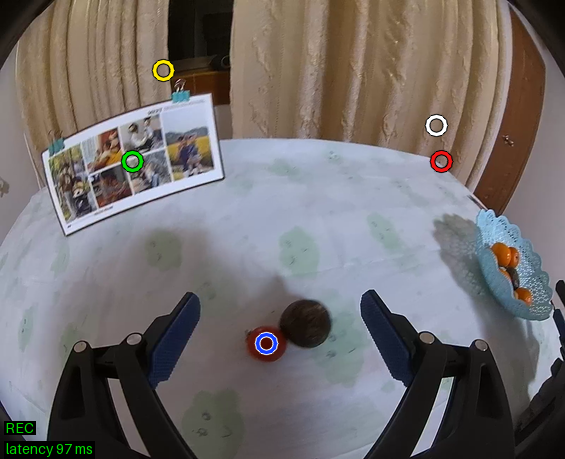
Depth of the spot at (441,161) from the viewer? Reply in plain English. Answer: It's 0.711 metres away.
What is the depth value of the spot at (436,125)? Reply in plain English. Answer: 0.620 metres from the camera.
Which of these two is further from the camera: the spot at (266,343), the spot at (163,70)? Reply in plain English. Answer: I think the spot at (163,70).
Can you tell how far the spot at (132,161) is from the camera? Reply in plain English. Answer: Maybe 0.246 metres.
